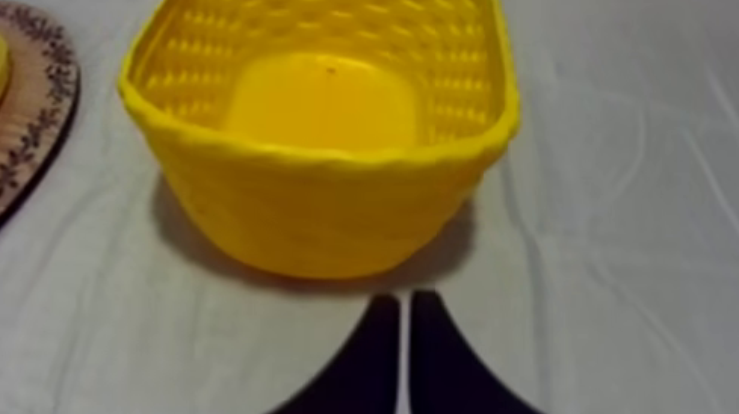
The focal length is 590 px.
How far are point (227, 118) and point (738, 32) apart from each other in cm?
61.9

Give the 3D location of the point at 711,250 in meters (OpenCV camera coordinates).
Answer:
(0.237, 0.031, 0.359)

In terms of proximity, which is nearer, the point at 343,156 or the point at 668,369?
the point at 343,156

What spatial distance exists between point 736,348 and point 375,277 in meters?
0.230

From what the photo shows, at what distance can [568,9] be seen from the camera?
1.785 feet

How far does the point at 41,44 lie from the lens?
1.255 ft

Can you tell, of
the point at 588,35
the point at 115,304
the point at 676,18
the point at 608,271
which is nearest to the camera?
the point at 115,304

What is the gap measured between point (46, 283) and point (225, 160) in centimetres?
14.5

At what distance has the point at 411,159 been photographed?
215 millimetres

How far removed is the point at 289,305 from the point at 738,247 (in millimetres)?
315

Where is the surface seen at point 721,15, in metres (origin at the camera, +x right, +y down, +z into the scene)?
(0.424, -0.236, 0.595)

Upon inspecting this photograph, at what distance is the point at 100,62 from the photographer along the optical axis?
393mm

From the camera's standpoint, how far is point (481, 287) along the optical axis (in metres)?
0.316

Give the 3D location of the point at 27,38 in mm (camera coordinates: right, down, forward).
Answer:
(-268, -128, 388)

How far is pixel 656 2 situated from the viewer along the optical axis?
0.597m

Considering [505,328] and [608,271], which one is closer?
[505,328]

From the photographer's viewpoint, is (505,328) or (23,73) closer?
(505,328)

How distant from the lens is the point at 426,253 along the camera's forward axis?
0.327m

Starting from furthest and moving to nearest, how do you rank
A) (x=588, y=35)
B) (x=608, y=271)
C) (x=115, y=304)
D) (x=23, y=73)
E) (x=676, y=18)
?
(x=676, y=18) > (x=588, y=35) > (x=23, y=73) > (x=608, y=271) > (x=115, y=304)

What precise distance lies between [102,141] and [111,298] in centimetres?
11.5

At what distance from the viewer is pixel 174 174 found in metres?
0.250

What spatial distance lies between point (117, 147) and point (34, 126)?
6.2 centimetres

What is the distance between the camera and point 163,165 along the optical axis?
249mm
